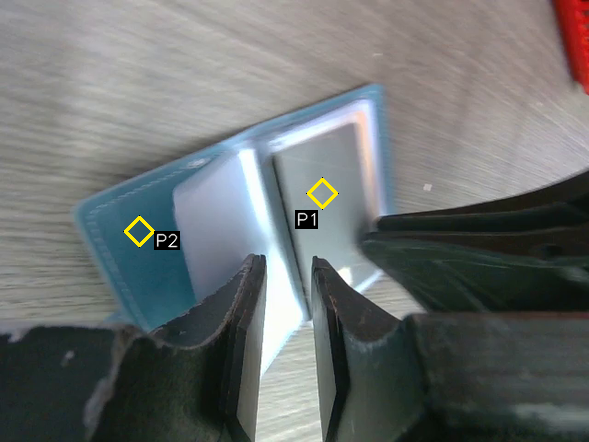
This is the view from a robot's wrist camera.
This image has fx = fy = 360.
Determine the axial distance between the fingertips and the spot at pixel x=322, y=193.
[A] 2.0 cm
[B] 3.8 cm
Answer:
[B] 3.8 cm
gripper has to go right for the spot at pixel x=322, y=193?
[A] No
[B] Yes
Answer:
[B] Yes
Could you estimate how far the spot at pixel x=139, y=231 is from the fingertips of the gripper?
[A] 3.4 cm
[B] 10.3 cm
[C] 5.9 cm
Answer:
[C] 5.9 cm
